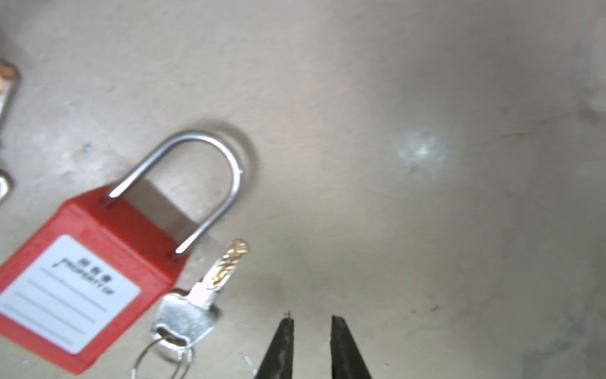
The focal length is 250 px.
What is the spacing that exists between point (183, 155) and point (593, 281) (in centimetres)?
25.6

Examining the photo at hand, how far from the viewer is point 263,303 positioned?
0.114m

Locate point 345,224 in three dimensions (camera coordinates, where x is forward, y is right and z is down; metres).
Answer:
(0.113, 0.020, 0.015)

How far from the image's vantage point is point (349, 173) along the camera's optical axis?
0.356 ft

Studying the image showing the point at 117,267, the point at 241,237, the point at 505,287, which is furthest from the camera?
the point at 505,287

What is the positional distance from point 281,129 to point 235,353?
0.099 metres

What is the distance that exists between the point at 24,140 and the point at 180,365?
3.95 inches

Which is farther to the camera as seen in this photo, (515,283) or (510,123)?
(515,283)

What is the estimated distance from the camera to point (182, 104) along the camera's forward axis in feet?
0.300

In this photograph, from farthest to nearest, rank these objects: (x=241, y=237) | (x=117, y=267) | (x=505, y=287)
(x=505, y=287)
(x=241, y=237)
(x=117, y=267)

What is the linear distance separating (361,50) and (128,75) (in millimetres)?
84

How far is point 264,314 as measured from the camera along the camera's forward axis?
0.115 m

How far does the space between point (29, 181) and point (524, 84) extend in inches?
8.08

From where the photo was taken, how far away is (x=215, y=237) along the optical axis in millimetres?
104

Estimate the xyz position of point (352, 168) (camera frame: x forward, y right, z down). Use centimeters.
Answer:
(10.8, 2.2, -0.9)

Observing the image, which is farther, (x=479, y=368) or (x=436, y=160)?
(x=479, y=368)

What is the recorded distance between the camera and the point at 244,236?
0.106 m

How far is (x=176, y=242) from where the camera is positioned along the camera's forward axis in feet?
0.329

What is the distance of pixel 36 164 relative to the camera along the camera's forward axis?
88 millimetres

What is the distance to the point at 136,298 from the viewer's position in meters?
0.083

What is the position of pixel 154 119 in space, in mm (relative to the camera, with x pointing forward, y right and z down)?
(91, -52, -23)

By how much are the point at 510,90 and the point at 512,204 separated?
56mm
